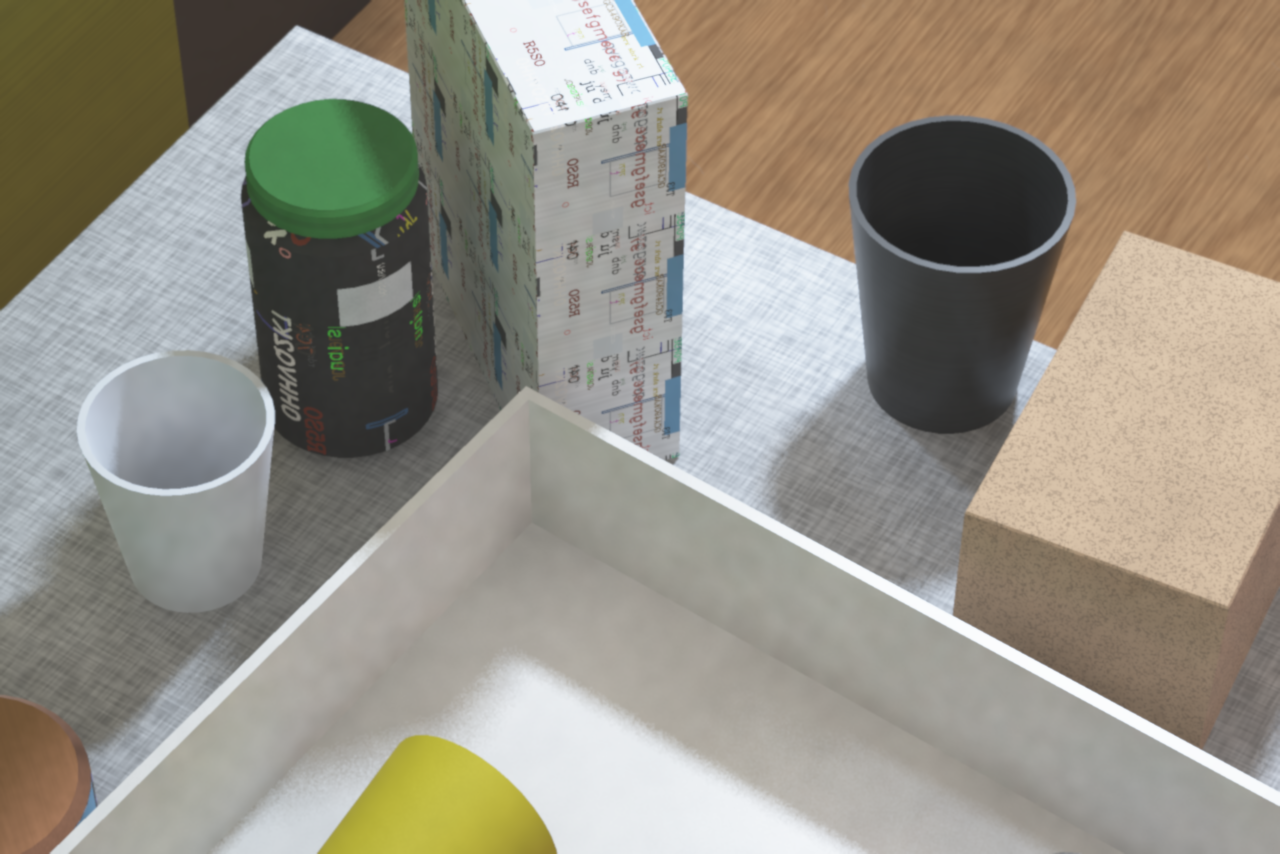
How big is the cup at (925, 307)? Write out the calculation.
Actual size ≈ 12.8 cm
Opposite edges: (890, 416), (986, 119)
Size in pixels = sqrt((986 - 890)^2 + (416 - 119)^2) = 312 px
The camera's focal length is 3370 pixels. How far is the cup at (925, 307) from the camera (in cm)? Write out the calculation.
Distance from the camera = focal length * actual size / size in pixels = 3370 * 12.8 / 312 = 138.3 cm
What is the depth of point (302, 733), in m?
1.252
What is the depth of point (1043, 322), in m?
2.704
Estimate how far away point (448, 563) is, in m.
1.291
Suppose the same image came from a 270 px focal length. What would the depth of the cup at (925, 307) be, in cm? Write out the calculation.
Distance from the camera = focal length * actual size / size in pixels = 270 * 12.8 / 312 = 11.1 cm
